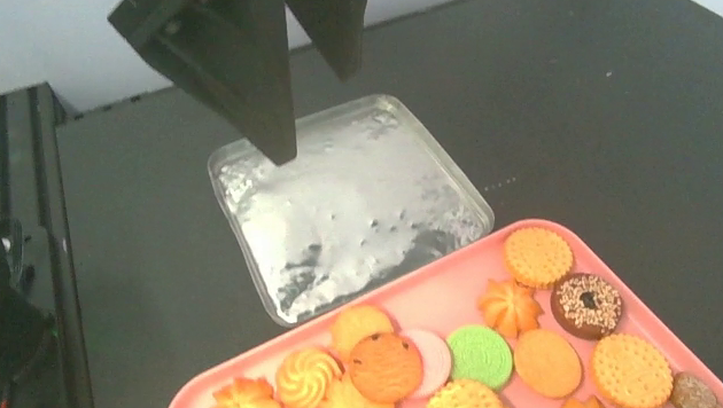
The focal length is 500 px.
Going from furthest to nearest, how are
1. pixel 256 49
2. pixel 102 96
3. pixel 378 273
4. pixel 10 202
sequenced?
pixel 102 96, pixel 10 202, pixel 378 273, pixel 256 49

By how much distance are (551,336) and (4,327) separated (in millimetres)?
329

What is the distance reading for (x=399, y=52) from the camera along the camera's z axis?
0.539 meters

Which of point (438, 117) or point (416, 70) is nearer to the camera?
point (438, 117)

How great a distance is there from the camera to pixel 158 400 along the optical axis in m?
0.307

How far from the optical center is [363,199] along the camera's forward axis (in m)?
0.403

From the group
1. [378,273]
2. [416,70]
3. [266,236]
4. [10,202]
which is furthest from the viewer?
[416,70]

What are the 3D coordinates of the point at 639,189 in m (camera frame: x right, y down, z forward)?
(0.227, -0.012, 0.404)

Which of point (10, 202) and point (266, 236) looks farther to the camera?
point (10, 202)

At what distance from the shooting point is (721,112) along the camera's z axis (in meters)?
0.461

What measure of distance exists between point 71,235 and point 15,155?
0.125 metres

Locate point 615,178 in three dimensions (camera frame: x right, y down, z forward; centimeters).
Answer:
(21.1, -2.1, 41.3)

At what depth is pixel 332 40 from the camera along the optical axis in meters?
0.251

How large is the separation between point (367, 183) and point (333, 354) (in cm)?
15.1

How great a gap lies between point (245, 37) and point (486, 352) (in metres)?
0.238

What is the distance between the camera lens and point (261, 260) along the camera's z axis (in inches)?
14.58

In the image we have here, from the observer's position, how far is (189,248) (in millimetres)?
381

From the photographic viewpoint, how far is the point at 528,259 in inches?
13.73

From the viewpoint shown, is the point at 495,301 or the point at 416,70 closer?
the point at 495,301

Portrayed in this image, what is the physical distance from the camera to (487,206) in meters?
0.386

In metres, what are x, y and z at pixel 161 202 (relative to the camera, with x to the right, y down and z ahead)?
(-0.166, -0.001, 0.411)

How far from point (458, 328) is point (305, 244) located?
0.419 feet

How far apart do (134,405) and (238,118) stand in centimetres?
21.2
